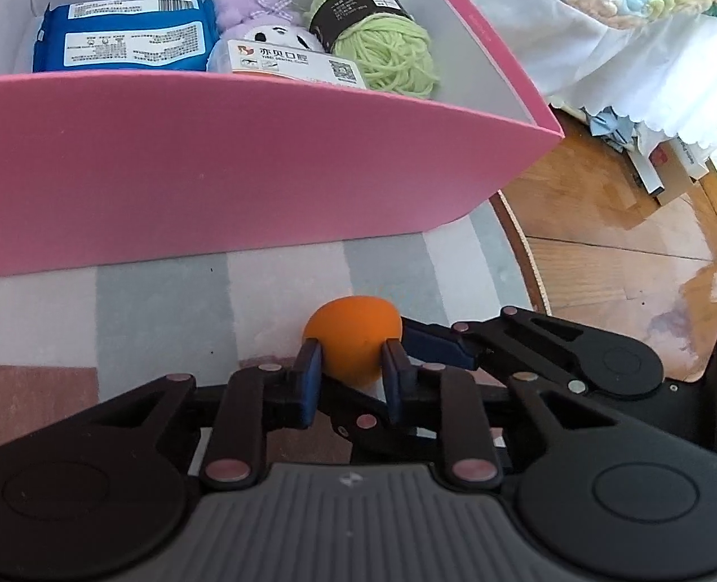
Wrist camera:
closest to cam between point <286, 80> and point <339, 302>?
point <286, 80>
distance camera point <380, 324>
Give it in centimetres. Leave out the unit.
16.0
Camera-to-point <654, 306> range? Give it in centimetres. Leave out the unit.
47.6
When you look at this photo, can you tell me which of the two, point <522, 321> or point <398, 134>, is positioned farther away from the camera that took it?
point <522, 321>
In this picture, how far from the camera is point <62, 80>? Give it in centimetres. Leave out the unit.
7.1
Tell me how far it is between point <654, 306> and point <380, 324>. Give it in centimetres. Leave out the unit.
51.1
